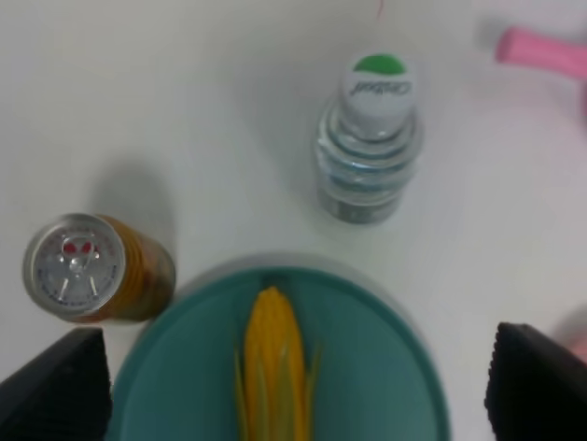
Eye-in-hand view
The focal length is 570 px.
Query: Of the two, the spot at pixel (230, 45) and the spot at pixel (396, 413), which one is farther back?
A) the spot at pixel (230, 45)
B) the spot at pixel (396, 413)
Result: A)
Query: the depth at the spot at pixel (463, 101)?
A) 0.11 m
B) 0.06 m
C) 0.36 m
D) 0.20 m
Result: C)
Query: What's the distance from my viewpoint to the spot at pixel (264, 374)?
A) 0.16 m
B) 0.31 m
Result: B)
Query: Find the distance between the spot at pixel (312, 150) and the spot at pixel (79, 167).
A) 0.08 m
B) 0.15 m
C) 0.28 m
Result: B)
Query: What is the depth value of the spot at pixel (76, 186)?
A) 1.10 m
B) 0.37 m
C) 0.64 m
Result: B)
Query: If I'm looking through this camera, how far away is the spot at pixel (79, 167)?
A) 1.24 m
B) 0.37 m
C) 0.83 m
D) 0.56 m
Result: B)
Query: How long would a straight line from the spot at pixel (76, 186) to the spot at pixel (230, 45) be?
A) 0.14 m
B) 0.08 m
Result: A)
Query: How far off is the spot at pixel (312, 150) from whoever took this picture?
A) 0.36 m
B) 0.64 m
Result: A)
